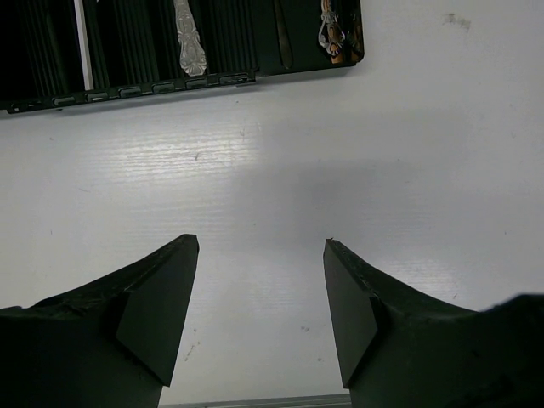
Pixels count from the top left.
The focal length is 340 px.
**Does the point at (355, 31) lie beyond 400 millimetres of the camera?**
nope

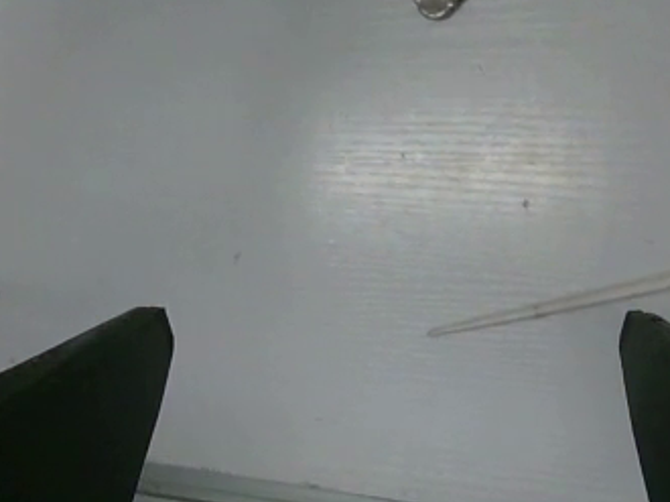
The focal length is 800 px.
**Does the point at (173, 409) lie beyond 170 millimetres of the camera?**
yep

